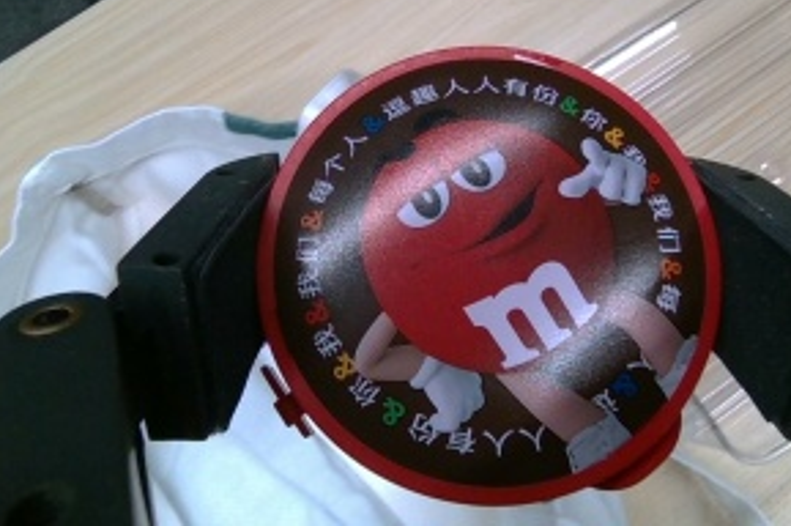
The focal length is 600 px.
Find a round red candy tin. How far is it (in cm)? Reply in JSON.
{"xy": [491, 250], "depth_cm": 7.3}
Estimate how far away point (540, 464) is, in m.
0.068
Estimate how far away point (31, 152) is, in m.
0.353
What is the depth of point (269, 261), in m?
0.075
